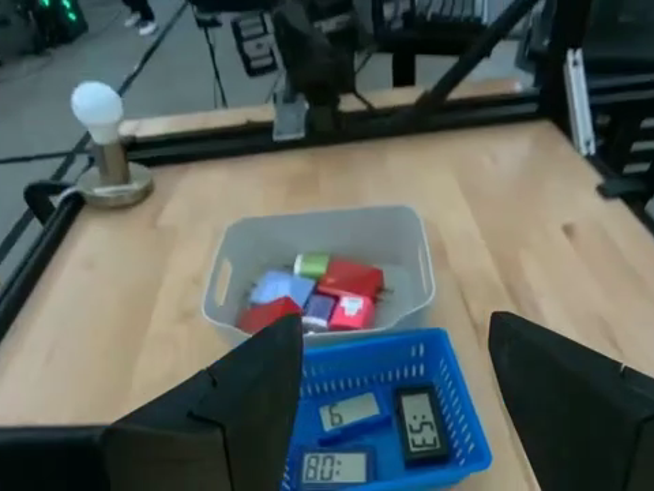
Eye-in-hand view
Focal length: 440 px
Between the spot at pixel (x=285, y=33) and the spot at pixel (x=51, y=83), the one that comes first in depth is the spot at pixel (x=285, y=33).
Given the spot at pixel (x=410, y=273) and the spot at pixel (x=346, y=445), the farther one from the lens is the spot at pixel (x=410, y=273).
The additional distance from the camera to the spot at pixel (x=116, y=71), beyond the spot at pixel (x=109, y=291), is 115 in.
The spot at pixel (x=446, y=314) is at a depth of 17 in.
